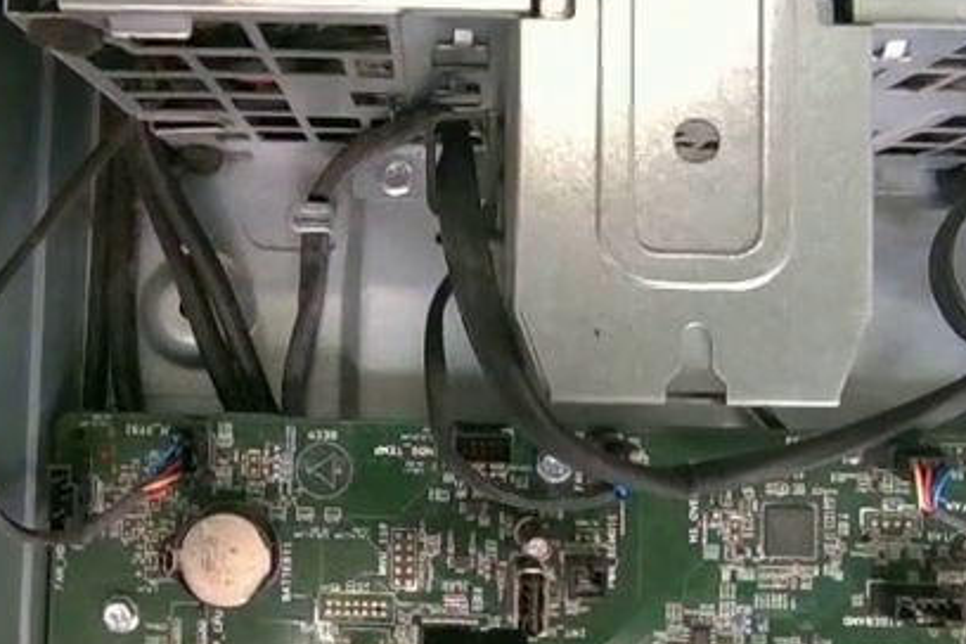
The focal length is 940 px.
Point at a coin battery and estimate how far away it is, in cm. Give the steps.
Location: (223, 559)
Opposite edges: (190, 525), (256, 591)
Apparent size = sqrt((256 - 190)**2 + (591 - 525)**2) = 93 px
Real size ~ 2.0 cm
Depth = focal length * real size / apparent size = 940 * 2.0 / 93 = 20.2 cm
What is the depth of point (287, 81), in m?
0.168
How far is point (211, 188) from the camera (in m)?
0.228
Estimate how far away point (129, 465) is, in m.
0.208
